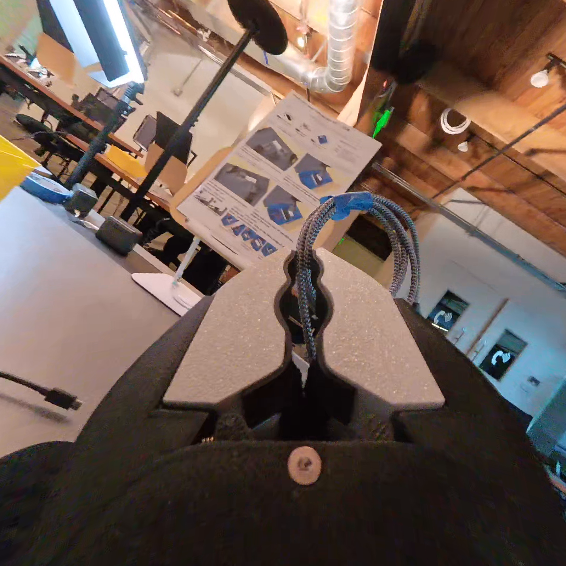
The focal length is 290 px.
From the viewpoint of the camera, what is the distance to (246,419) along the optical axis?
7.1 centimetres

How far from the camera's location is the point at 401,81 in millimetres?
2501

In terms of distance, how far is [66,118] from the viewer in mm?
2166

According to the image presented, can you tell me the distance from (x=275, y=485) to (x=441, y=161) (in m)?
4.794

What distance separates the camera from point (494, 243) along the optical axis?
4140 mm

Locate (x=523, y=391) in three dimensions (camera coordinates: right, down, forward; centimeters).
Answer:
(389.5, 172.0, 437.6)

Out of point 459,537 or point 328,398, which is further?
point 328,398

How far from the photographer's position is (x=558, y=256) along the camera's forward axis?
4.138 m

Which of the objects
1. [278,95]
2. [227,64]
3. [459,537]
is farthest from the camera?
[278,95]

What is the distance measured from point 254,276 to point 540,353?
19.834 ft

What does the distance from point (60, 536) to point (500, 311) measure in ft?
18.568

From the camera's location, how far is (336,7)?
2.012 meters

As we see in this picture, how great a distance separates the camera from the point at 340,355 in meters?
0.075

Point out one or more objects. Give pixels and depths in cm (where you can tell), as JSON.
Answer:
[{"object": "small black box", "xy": [117, 234], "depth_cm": 68.9}, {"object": "coiled grey braided usb cable", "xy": [400, 234]}, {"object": "loose black cable plug", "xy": [60, 398]}]

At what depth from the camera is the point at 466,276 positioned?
4.474 m

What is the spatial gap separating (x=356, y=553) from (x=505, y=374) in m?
5.846

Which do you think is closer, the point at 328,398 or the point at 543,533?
the point at 543,533

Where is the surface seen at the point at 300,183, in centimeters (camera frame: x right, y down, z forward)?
(4.6, -23.9, 66.0)
